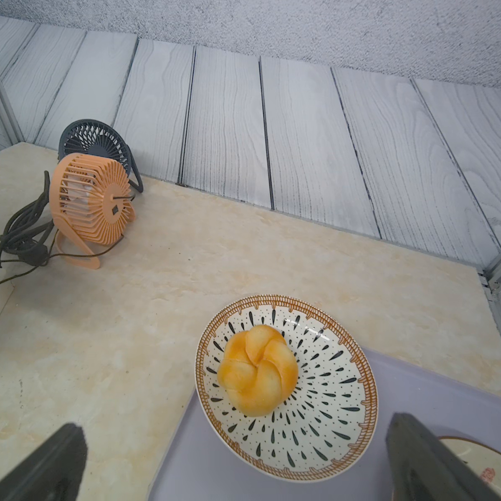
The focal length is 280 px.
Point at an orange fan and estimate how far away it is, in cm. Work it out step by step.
Location: (89, 188)
Endpoints: (50, 208), (132, 197)
Apparent size = √((132 - 50)² + (208 - 197)²) = 83 px
Actual size ≈ 12.6 cm
Depth = focal length × actual size / apparent size = 280 × 12.6 / 83 = 42.5 cm
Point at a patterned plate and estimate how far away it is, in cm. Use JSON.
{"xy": [303, 442], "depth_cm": 28.4}
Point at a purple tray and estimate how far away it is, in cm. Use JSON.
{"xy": [203, 472], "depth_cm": 27.3}
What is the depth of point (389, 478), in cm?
27.9
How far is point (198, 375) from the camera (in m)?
0.304
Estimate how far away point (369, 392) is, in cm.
30.2
